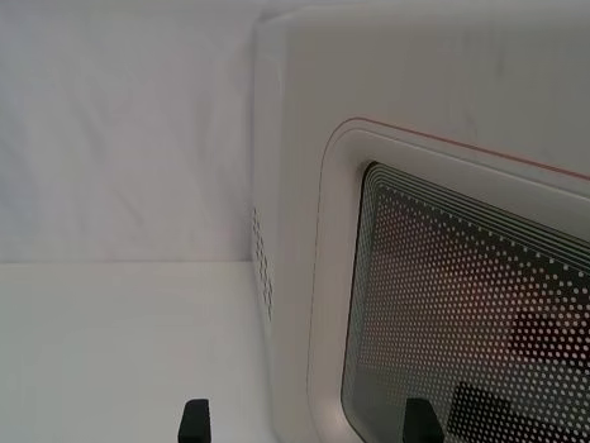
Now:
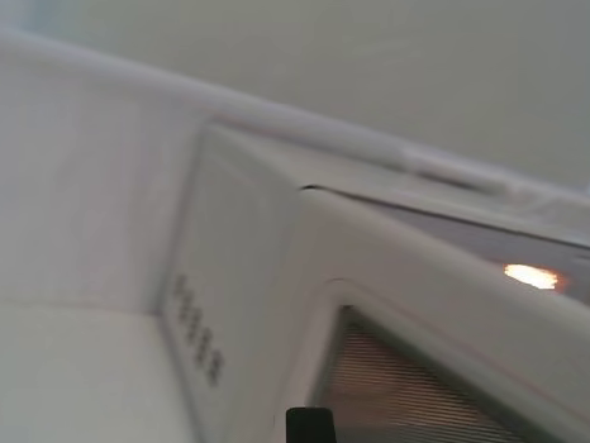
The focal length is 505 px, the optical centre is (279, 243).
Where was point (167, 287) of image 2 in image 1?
[251, 227]
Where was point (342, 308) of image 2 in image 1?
[364, 168]
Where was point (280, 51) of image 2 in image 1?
out of view
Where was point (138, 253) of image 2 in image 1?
[214, 194]
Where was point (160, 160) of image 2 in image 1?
[213, 82]
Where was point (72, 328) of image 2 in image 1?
[155, 281]
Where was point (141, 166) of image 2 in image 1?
[194, 93]
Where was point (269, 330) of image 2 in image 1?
[287, 227]
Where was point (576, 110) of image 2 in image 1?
out of view
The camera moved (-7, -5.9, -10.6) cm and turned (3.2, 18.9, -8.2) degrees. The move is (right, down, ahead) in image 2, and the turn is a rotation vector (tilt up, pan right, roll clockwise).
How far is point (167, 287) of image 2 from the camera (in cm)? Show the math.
Match in image 1: (251, 227)
Lens distortion: small
Without the rotation = (251, 227) rotated by (-3.2, -18.9, 8.2) degrees = (76, 238)
Shift in x = 76 - 167 = -91 px
Pixels from centre = 76 - 279 = -203 px
Depth = (focal length * move right - pixels from centre * move ahead) / shift = (505 * (-7) - (-203) * (-10.6)) / (-91) = (-3535 - 2151.8) / (-91) = -5686.8 / (-91) = 62.5 cm
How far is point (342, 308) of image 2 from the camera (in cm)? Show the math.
Match in image 1: (364, 168)
Lens distortion: small
Without the rotation = (364, 168) rotated by (-3.2, -18.9, 8.2) degrees = (204, 198)
Shift in x = 204 - 342 = -138 px
Pixels from centre = 204 - 279 = -75 px
Depth = (focal length * move right - pixels from centre * move ahead) / shift = (505 * (-7) - (-75) * (-10.6)) / (-138) = (-3535 - 795) / (-138) = -4330 / (-138) = 31.4 cm
